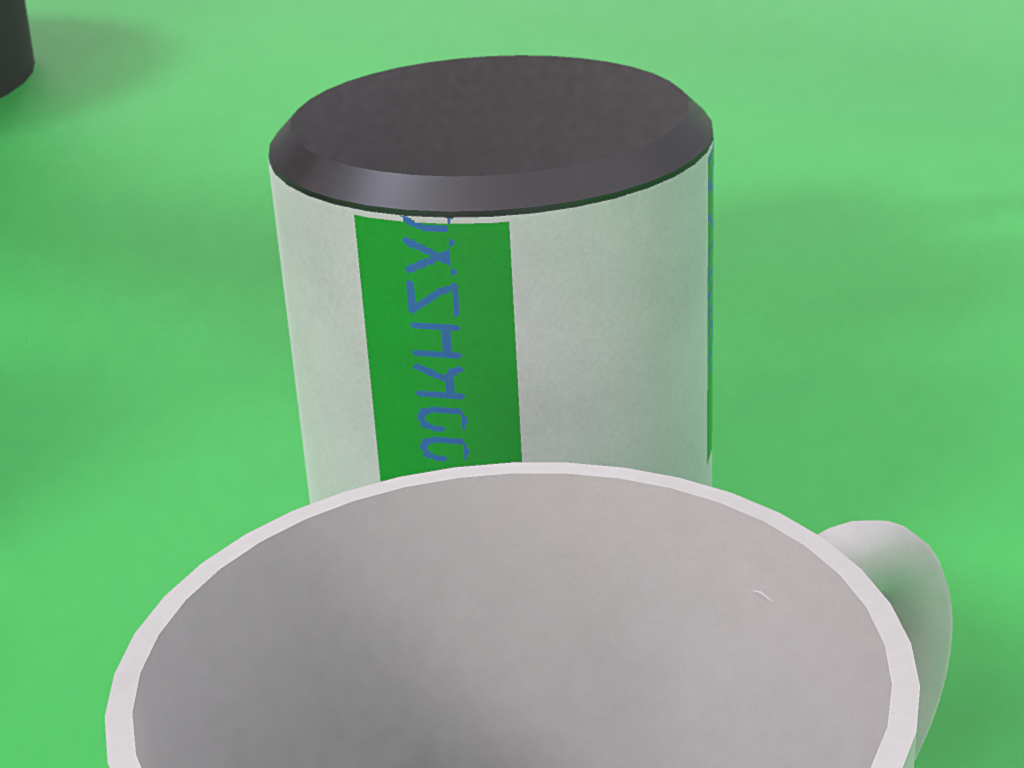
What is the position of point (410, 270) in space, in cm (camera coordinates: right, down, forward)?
(-1.5, -1.7, 24.6)

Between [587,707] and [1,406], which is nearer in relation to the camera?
[587,707]

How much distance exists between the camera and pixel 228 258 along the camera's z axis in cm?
51.4

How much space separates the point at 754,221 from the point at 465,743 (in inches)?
12.08

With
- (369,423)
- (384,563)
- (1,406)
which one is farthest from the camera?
(1,406)

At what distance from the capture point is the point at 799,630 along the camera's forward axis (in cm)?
21.1

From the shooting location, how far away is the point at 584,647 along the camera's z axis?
237mm

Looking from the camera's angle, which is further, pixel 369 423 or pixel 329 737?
pixel 369 423

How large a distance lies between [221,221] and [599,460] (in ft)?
1.017

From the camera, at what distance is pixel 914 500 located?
0.364 m

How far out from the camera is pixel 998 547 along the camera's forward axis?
345 mm

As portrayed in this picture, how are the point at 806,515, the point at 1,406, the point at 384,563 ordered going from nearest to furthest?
the point at 384,563, the point at 806,515, the point at 1,406

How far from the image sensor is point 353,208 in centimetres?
24.6

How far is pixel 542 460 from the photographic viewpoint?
0.851 ft

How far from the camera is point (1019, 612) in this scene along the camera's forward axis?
0.324 m

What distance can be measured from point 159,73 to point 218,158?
0.129 meters

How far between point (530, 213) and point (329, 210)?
0.032m

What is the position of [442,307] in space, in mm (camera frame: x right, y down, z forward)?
(-11, -12, 248)

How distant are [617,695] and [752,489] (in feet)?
0.459

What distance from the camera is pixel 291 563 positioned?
0.713ft

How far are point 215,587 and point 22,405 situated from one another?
0.241 meters

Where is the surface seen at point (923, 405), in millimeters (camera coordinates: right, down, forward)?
(102, 5, 404)
